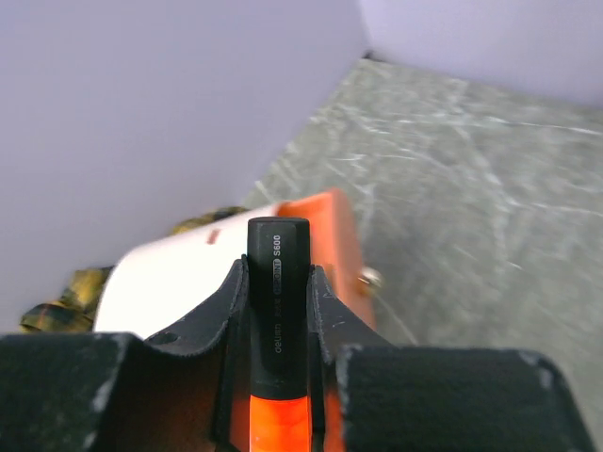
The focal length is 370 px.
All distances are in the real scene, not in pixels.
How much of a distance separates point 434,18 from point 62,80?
1.781 ft

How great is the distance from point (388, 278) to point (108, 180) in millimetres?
395

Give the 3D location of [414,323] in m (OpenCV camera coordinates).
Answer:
(0.142, 0.119, 0.459)

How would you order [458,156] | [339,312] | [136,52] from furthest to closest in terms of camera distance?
1. [458,156]
2. [136,52]
3. [339,312]

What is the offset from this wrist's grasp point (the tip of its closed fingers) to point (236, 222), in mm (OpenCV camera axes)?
(-50, -23, 177)

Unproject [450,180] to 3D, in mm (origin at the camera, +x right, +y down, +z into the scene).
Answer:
(218, -70, 532)

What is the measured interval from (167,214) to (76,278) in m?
0.15

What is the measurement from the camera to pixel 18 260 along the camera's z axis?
449 millimetres

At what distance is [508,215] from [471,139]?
13.7 centimetres

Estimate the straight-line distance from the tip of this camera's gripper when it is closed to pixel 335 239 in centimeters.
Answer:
11.8

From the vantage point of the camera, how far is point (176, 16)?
454 mm

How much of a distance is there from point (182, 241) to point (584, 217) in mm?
467

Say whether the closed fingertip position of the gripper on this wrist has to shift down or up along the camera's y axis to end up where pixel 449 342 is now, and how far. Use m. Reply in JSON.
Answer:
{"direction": "down", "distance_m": 0.118}

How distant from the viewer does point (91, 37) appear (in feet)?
1.32

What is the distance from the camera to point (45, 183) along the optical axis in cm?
43.3

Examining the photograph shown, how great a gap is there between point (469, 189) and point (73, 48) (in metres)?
0.52

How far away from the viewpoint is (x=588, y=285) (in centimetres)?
41.1

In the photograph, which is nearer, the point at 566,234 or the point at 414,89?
the point at 566,234

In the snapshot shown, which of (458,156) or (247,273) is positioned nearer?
(247,273)

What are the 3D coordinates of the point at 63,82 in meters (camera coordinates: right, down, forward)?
(-0.260, -0.161, 0.401)

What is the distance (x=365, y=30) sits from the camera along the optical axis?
0.70 meters

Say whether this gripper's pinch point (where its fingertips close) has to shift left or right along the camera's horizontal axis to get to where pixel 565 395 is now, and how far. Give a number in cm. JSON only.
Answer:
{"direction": "right", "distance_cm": 3.0}

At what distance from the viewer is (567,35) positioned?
482mm

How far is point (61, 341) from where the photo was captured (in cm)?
3.4

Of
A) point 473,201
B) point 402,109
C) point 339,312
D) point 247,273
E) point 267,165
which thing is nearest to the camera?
point 339,312

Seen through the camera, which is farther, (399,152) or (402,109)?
(402,109)

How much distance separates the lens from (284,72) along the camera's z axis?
61.1 cm
